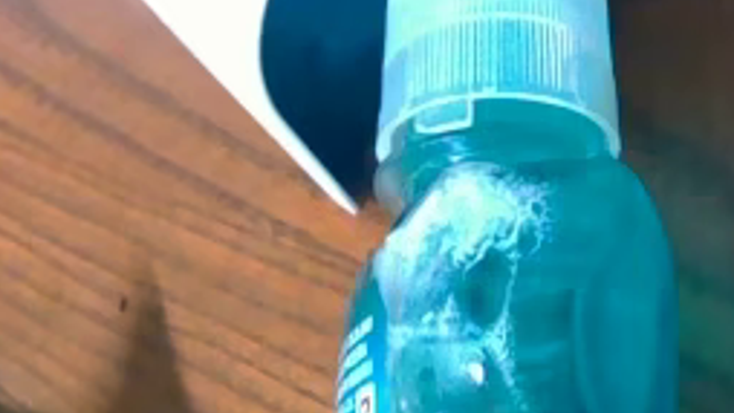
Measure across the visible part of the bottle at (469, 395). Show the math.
Actual size ≈ 3.0 cm
Edge pixels: (339, 395), (674, 395)
Size in the image = 674 − 339 = 335 px
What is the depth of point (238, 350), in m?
0.18
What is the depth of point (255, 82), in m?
0.13
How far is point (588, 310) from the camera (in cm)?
8.0
